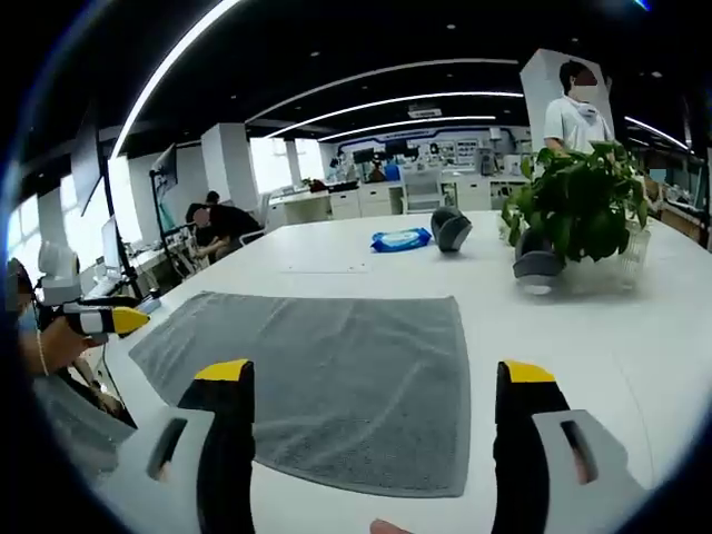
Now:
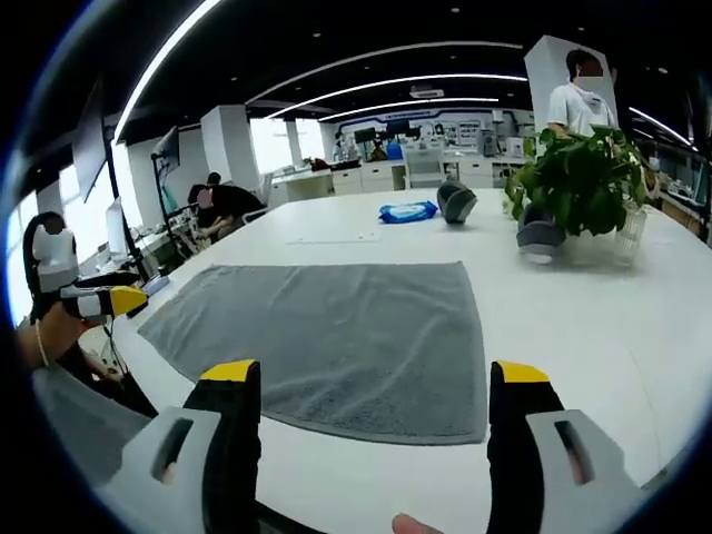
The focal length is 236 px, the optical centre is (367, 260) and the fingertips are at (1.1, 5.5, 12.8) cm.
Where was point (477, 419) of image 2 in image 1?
[456, 473]
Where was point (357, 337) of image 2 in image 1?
[340, 379]
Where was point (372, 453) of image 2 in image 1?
[345, 501]
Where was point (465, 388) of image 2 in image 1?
[446, 441]
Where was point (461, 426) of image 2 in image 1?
[438, 481]
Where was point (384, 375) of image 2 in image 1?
[363, 424]
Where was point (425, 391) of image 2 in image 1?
[405, 442]
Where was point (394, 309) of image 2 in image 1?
[379, 350]
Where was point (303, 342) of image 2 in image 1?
[284, 382]
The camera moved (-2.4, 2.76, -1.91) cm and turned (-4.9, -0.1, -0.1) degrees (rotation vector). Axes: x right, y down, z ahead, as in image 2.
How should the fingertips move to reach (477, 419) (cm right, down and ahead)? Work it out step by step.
Match in image 1: (456, 473)
Lens distortion: too large to triangulate
Depth by eye ≈ 17.1 cm
Right of the camera ≈ 10.6 cm
Down from the camera ≈ 15.4 cm
From the fingertips = (right, down, depth) − fingertips = (10.6, 15.4, 17.1) − (1.1, 5.5, 12.8) = (9.5, 9.9, 4.3) cm
Would closing now pinch that exact spot? no
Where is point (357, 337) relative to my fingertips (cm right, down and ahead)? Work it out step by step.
Match in image 1: (340, 379)
Lens distortion: too large to triangulate
Depth by eye ≈ 30.8 cm
Right of the camera ≈ -1.4 cm
Down from the camera ≈ 10.5 cm
From the fingertips = (right, down, depth) − fingertips = (-1.4, 10.5, 30.8) − (1.1, 5.5, 12.8) = (-2.5, 5.0, 18.0) cm
Would closing now pinch that exact spot? no
